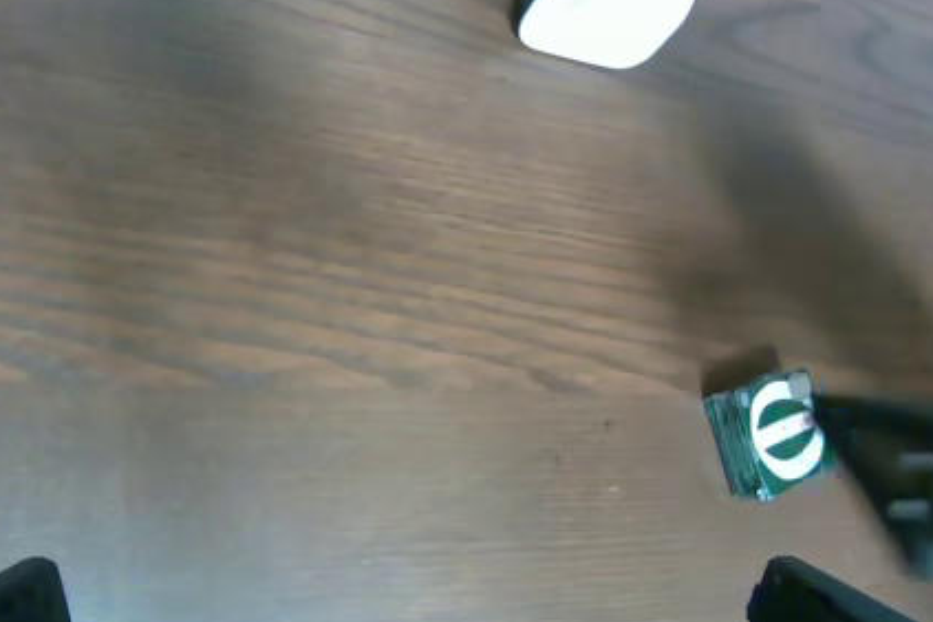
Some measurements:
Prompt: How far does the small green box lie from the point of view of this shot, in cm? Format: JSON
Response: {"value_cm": 40.3}

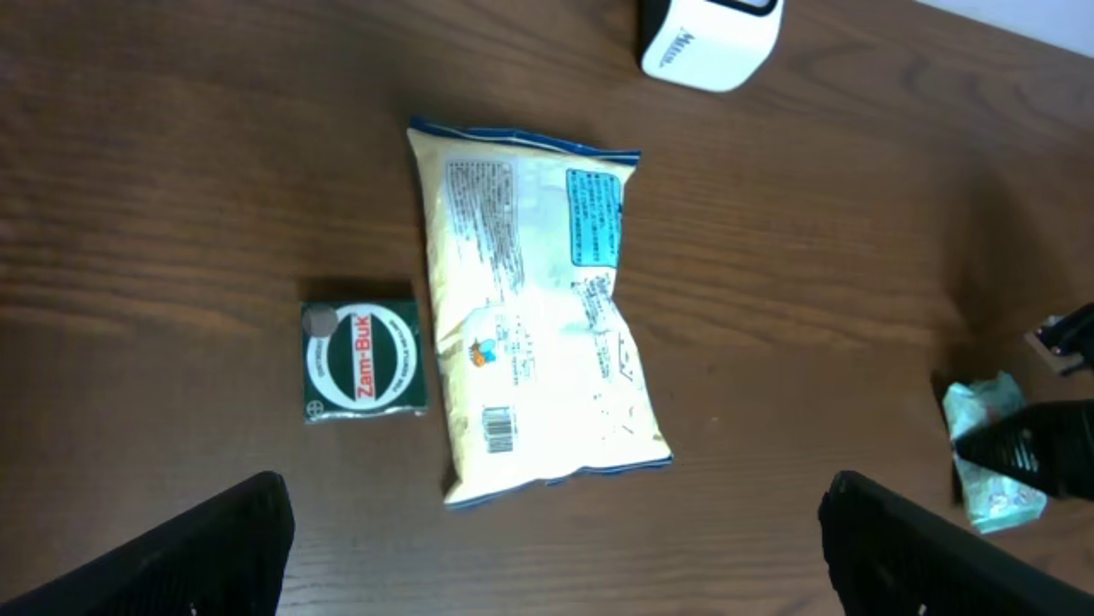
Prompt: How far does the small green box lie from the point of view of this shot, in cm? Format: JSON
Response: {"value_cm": 29.5}

